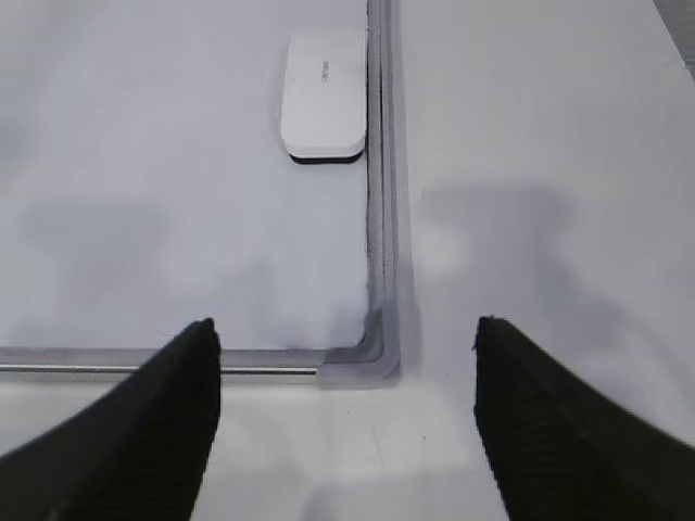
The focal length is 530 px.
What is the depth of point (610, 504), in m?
0.062
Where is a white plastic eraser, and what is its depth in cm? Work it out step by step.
Position in the image: (324, 94)
Edges: (283, 94), (366, 94)
Span in pixels = 366 - 283 = 83 px
Actual span ~ 6.4 cm
Distance = focal length * actual span / span in pixels = 530 * 6.4 / 83 = 40.9 cm
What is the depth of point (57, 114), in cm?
43.7
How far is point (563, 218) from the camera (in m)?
0.370
